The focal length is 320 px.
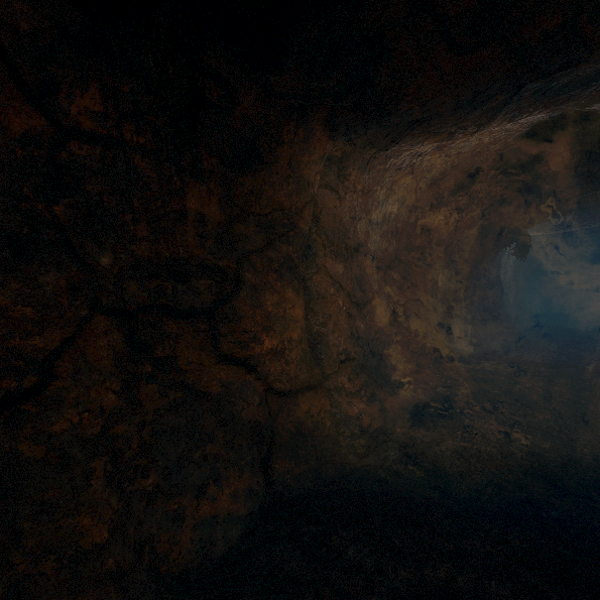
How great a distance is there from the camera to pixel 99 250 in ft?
9.41

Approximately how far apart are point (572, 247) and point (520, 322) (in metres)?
7.47

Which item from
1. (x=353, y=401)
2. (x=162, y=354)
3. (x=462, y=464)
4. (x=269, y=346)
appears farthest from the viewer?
(x=353, y=401)

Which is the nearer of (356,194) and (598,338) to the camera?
(356,194)

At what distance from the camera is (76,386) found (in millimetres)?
2561

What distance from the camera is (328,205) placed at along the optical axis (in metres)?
5.21

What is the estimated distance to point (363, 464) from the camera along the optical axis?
4.61 meters

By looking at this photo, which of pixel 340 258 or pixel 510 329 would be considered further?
pixel 510 329

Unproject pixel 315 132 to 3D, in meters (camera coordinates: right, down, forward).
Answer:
(0.19, -2.08, 4.03)

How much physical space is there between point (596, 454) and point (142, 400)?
240 inches

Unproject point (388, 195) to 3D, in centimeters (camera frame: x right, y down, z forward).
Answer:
(167, -198, 613)

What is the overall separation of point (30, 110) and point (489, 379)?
9.73 metres

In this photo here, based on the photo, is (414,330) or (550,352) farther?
(550,352)

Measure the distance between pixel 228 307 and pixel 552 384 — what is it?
26.5 ft

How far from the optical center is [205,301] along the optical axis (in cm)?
361

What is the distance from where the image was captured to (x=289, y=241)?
14.8ft

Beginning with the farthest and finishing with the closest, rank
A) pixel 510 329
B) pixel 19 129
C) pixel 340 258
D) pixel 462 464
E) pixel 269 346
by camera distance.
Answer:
pixel 510 329 > pixel 340 258 > pixel 462 464 > pixel 269 346 > pixel 19 129

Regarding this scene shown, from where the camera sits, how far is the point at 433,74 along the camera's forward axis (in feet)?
10.00

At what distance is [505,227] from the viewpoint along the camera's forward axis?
9113mm

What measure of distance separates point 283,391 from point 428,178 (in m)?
5.13

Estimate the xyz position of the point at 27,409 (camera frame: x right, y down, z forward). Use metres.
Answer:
(-2.04, 0.82, 2.38)

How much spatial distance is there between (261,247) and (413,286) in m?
4.55

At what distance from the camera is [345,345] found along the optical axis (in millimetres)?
5558
